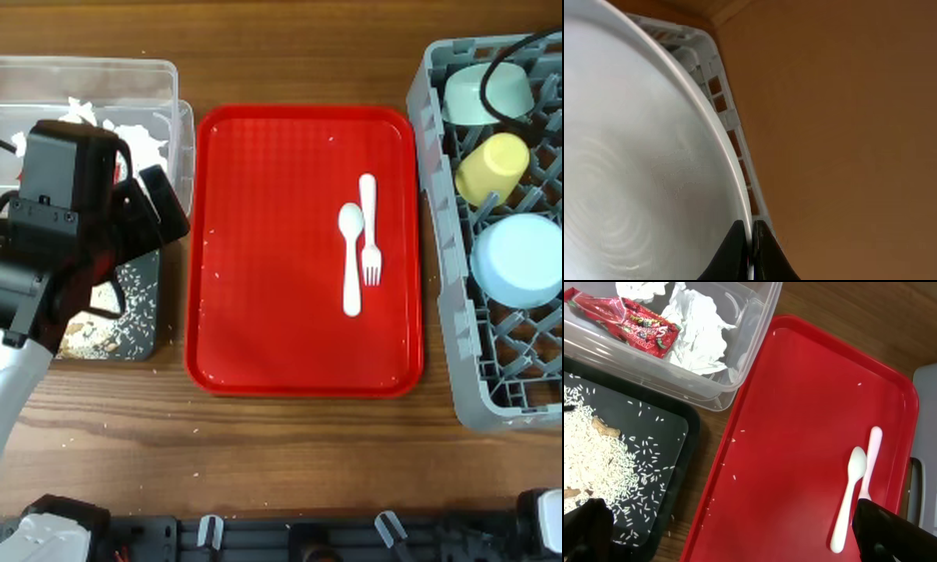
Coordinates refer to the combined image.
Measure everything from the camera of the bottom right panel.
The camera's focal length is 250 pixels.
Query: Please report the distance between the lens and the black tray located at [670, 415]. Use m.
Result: ~0.314 m
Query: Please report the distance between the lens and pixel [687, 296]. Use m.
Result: ~0.319 m
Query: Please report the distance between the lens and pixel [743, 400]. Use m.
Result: ~0.348 m
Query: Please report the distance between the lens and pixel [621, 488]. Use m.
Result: ~0.283 m
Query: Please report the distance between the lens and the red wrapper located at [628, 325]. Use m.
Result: ~0.290 m
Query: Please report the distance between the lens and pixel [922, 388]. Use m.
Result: ~0.448 m
